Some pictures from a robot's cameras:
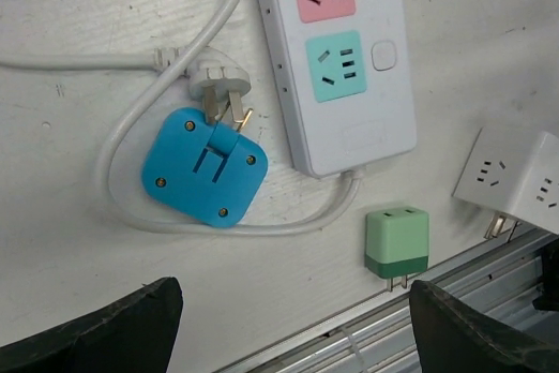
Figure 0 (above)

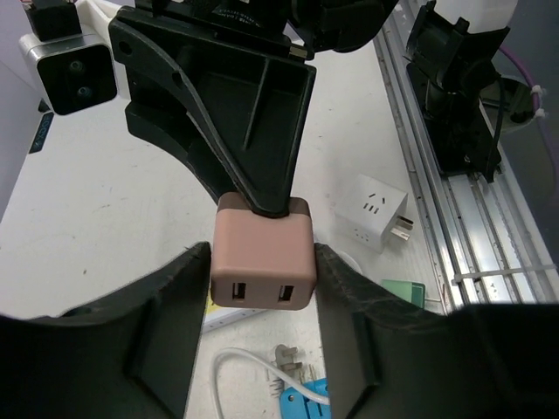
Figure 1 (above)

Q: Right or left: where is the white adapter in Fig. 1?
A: right
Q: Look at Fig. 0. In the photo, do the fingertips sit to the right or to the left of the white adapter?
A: left
